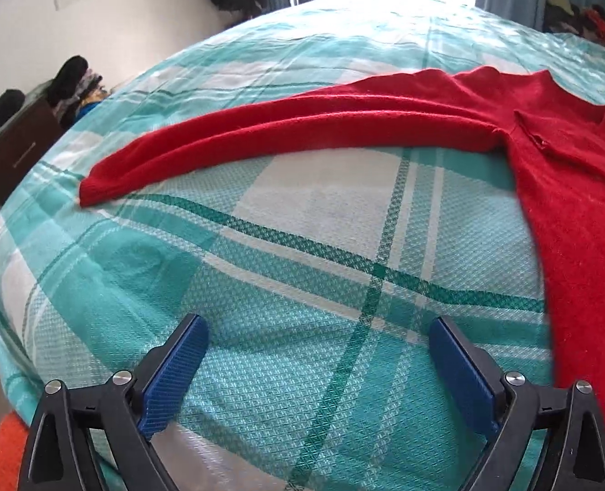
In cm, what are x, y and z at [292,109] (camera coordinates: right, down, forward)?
(-0.8, -9.6, 18.2)

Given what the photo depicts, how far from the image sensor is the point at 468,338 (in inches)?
3.32

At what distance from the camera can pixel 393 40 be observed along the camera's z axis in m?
0.305

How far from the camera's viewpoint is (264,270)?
0.354 ft

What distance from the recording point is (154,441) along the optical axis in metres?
0.072

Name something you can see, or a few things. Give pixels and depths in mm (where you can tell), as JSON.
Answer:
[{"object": "sweater", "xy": [585, 232]}, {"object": "bedspread", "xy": [303, 232], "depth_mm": 119}]

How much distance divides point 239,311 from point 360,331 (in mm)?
43

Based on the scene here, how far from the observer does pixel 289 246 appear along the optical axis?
0.375 feet

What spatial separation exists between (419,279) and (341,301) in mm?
31

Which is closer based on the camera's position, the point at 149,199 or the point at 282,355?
the point at 282,355

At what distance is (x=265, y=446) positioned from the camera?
6.9 cm

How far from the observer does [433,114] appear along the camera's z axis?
0.155 meters

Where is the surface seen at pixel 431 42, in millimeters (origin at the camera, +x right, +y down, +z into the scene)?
(190, -305, 306)

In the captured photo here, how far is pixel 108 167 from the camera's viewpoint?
190 mm

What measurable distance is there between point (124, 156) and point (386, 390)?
238 mm

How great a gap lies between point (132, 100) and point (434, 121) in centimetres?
38.4

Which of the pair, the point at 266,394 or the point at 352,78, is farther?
the point at 352,78

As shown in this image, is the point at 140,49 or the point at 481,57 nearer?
the point at 481,57
